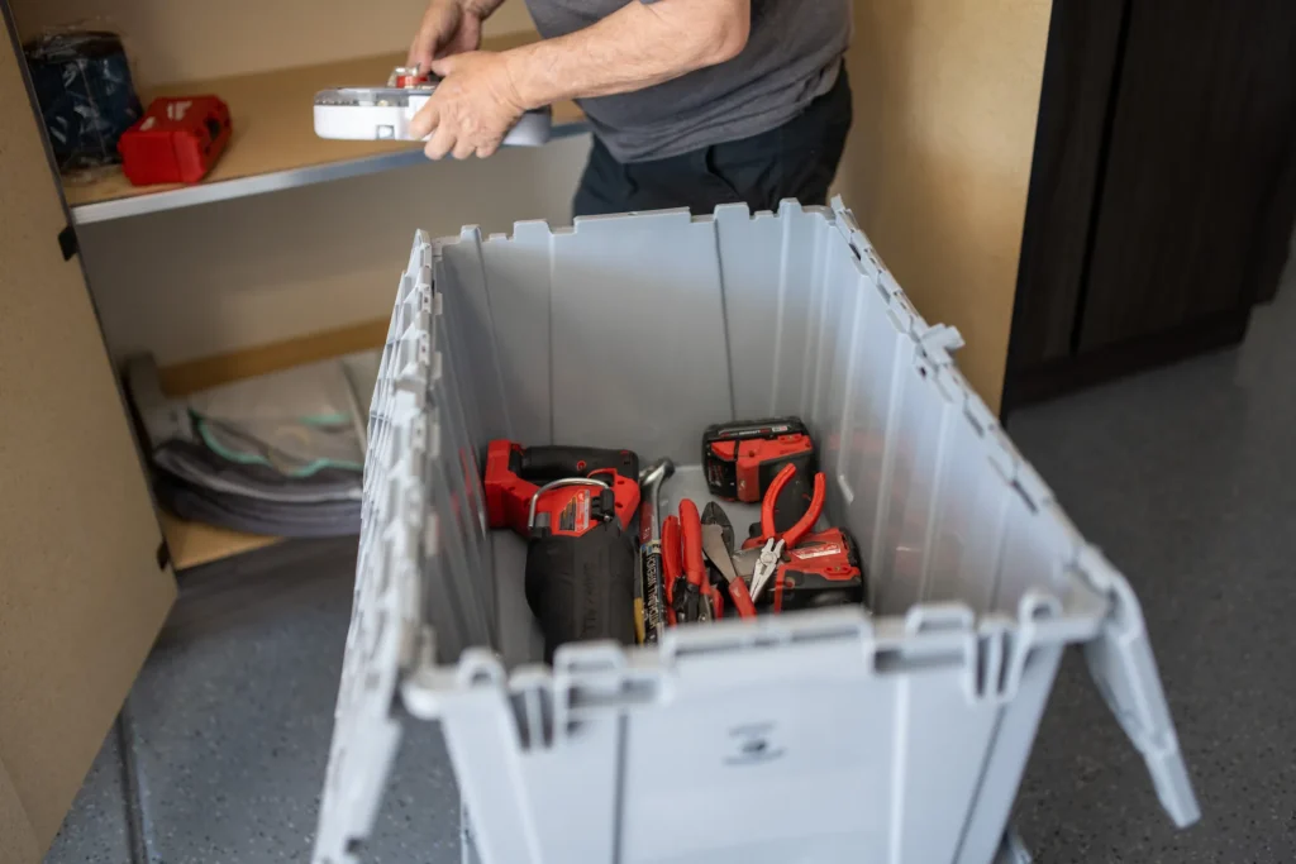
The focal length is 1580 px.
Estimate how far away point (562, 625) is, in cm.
176.6
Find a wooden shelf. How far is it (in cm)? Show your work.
Pixel: (274, 138)
Opposite edges: (67, 192), (570, 103)
Size in the image = √((570 - 67)² + (192 - 103)²) = 511 px
Real size ≈ 73.0 cm
Distance = focal length · real size / size in the image = 1580 · 73.0 / 511 = 225.7 cm
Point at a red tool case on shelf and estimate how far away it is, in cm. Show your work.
Pixel: (175, 141)
Opposite edges: (122, 168), (228, 111)
Size in the image = √((228 - 122)² + (168 - 111)²) = 120 px
Real size ≈ 16.4 cm
Distance = focal length · real size / size in the image = 1580 · 16.4 / 120 = 215.9 cm
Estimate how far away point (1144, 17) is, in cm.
244.3
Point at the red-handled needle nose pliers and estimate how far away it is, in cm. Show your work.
Pixel: (789, 535)
Opposite edges: (752, 597), (819, 472)
Size in the image = √((819 - 752)² + (597 - 472)²) = 142 px
Real size ≈ 16.8 cm
Distance = focal length · real size / size in the image = 1580 · 16.8 / 142 = 186.9 cm
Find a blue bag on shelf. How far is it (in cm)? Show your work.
Pixel: (84, 95)
Opposite edges: (70, 33), (98, 166)
Size in the image = √((98 - 70)² + (166 - 33)²) = 136 px
Real size ≈ 18.6 cm
Distance = focal length · real size / size in the image = 1580 · 18.6 / 136 = 216.1 cm
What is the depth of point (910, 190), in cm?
253.3
